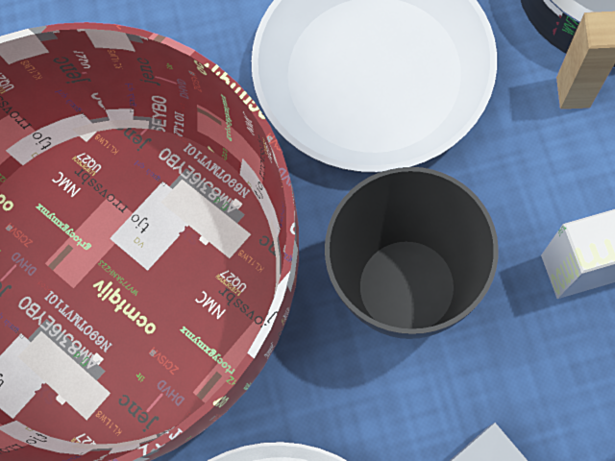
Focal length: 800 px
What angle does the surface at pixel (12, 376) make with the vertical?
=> 90°.
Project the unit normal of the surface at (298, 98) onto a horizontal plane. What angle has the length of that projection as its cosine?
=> 89°.
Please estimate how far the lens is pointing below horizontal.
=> 72°.
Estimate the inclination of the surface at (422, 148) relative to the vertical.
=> 40°.
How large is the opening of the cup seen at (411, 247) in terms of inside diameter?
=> 0.056 m.
